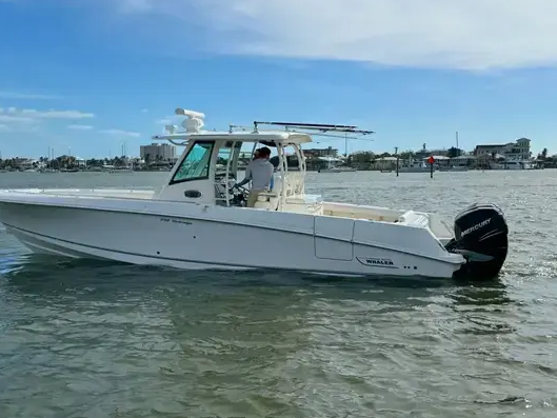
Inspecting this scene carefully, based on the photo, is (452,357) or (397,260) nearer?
(452,357)

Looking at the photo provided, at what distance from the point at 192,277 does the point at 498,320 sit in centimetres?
484

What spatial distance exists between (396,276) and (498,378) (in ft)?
13.5

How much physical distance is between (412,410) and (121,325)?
392cm

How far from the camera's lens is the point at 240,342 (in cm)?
704

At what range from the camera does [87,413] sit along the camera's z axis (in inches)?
204

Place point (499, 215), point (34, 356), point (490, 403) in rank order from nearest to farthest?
point (490, 403)
point (34, 356)
point (499, 215)

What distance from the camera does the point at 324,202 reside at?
1257 cm

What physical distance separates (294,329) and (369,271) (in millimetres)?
2889

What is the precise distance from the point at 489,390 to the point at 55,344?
464 cm

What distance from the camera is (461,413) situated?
17.2 feet

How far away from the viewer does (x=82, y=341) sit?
6.99m

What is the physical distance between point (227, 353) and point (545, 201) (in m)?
30.8

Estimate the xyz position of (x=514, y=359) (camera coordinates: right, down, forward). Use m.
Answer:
(2.50, 1.60, 6.59)

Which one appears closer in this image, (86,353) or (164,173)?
(86,353)

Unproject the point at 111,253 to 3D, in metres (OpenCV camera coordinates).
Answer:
(-3.06, 0.81, 11.05)

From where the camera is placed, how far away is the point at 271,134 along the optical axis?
1060cm

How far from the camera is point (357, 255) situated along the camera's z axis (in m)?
10.1

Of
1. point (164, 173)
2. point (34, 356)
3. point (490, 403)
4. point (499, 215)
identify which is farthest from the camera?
point (164, 173)

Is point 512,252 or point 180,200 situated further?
point 512,252

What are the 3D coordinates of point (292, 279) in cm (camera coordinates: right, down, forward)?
(22, 116, 1009)

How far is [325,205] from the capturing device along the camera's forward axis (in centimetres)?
1246

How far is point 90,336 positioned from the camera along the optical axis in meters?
7.19
